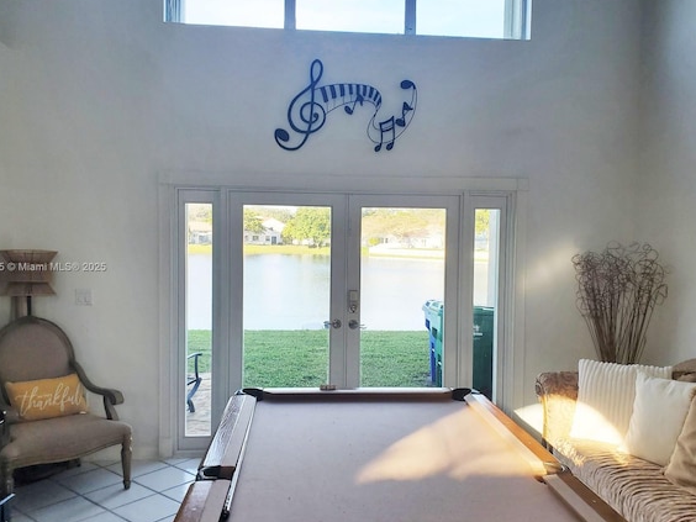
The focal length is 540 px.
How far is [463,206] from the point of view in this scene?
4.06 metres

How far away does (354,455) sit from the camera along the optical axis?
198 cm

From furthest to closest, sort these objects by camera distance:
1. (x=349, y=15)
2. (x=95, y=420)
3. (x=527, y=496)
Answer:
(x=349, y=15) > (x=95, y=420) > (x=527, y=496)

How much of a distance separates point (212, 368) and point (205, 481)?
93.6 inches

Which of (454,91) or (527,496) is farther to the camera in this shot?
(454,91)

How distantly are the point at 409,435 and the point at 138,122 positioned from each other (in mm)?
2869

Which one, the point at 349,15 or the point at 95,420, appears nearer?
the point at 95,420

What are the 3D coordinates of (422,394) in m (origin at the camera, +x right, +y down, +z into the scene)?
(0.38, 0.68, 2.79)

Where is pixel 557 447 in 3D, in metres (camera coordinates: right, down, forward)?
(1.23, 1.10, 3.21)

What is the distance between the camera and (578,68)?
4081mm

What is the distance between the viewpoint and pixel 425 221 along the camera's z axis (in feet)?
13.3

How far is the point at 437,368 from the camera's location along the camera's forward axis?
414cm

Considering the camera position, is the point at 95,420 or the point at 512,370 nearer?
the point at 95,420

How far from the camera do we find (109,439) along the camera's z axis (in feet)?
10.9

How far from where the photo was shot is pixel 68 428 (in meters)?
3.23

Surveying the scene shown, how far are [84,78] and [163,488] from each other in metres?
2.79

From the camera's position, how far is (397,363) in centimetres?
415

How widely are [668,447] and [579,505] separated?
1.50 metres

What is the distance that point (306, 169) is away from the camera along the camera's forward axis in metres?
3.93

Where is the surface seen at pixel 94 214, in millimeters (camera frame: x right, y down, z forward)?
(-1772, -327, 3793)

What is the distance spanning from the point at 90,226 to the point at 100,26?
138 cm

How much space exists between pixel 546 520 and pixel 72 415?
3039 mm

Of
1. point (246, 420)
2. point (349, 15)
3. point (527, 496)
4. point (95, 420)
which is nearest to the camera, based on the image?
point (527, 496)
